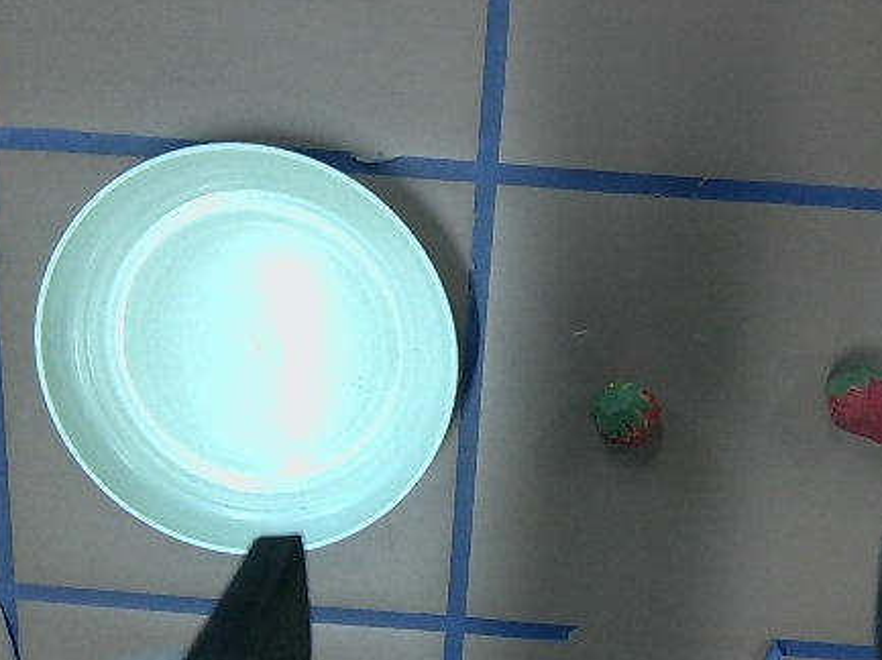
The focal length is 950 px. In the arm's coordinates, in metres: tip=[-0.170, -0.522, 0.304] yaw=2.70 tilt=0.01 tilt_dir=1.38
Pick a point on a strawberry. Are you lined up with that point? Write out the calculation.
Strawberry: pixel (860, 394)
Going straight down, the gripper lands at: (559, 277)
Gap right in the picture ~ 0.138 m
Gap up in the picture ~ -0.052 m
Picture right, in the arm's axes = (cos(yaw), sin(yaw)) = (cos(2.70), sin(2.70)) = (-0.904, 0.427)
Picture up, in the arm's axes = (-sin(yaw), cos(yaw)) = (-0.427, -0.904)
Move = gap right * picture right + gap up * picture up = 0.138 * (-0.904, 0.427) + (-0.052) * (-0.427, -0.904) = (-0.103, 0.106) m
New position = tip + move = (-0.170, -0.522) + (-0.103, 0.106) = (-0.273, -0.416) m
Distance to move = sqrt((-0.103)**2 + 0.106**2) = 0.148 m
Lined up (within 0.02 m)? 0.148 >= 0.02, so no
